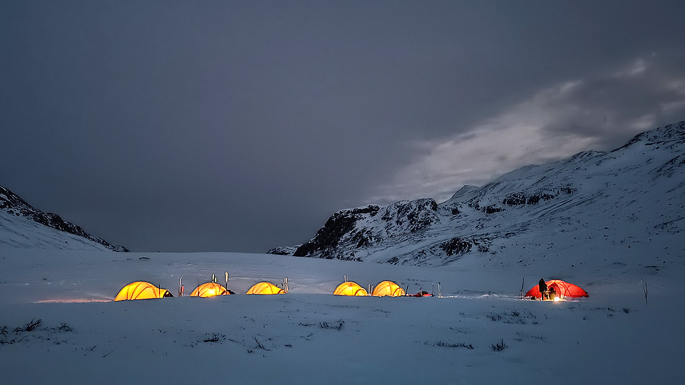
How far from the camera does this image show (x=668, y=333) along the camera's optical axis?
10.4 metres

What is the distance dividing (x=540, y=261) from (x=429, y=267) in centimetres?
1578

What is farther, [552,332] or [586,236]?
[586,236]

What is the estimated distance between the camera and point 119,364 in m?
6.56

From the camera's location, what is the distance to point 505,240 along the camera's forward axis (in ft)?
196

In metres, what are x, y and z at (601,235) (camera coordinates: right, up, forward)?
(34.90, -5.87, 49.77)

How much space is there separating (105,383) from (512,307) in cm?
1625

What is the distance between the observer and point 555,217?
65423mm

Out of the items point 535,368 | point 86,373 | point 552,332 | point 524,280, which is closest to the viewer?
point 86,373

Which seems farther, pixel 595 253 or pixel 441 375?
pixel 595 253

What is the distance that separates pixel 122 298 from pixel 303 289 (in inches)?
631

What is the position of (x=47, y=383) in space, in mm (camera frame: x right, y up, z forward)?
(-5028, -3250, 5535)

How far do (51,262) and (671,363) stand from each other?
45373 millimetres

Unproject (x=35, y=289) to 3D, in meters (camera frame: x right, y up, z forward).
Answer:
(-17.83, -5.67, 18.91)

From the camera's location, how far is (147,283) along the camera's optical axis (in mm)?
19210

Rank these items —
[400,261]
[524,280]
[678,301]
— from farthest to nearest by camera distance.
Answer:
[400,261], [524,280], [678,301]

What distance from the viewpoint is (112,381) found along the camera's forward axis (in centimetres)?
578

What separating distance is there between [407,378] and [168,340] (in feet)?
19.0

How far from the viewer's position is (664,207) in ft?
165

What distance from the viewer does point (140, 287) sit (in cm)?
1865

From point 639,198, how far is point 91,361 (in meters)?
73.0

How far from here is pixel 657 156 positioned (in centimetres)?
7713

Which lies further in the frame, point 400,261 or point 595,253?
point 400,261
